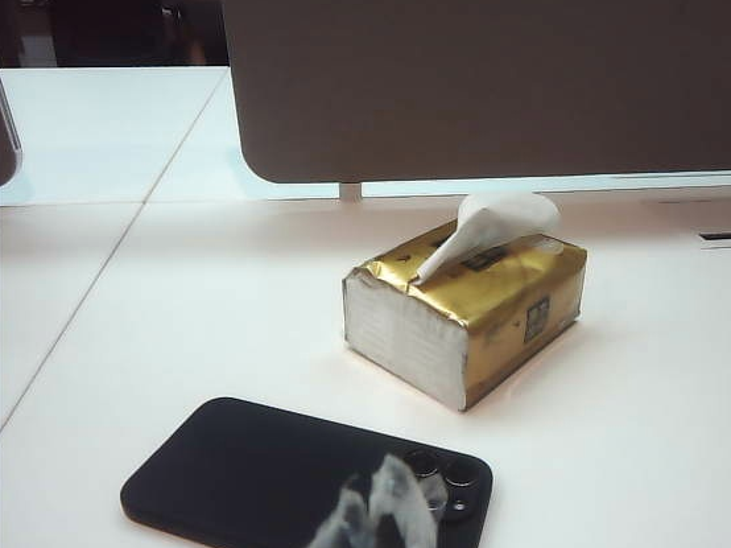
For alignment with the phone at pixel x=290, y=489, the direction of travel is left.
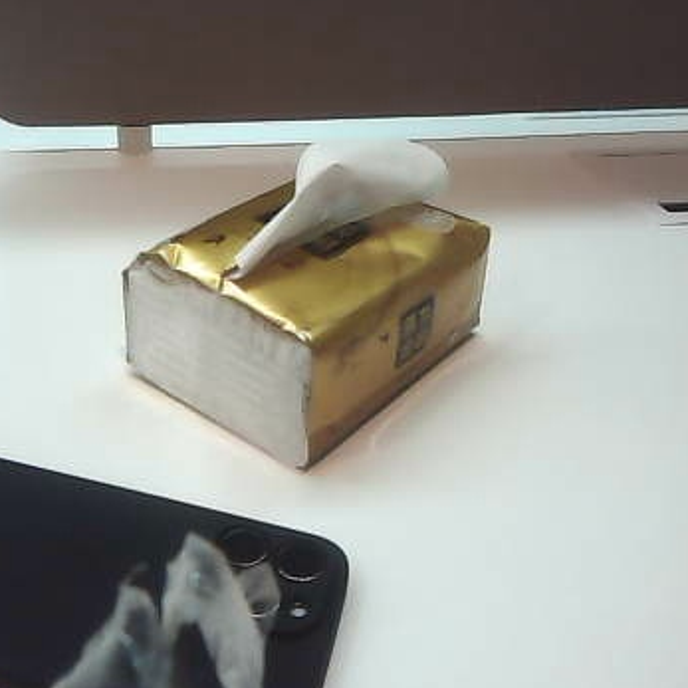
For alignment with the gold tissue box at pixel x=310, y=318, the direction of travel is right.
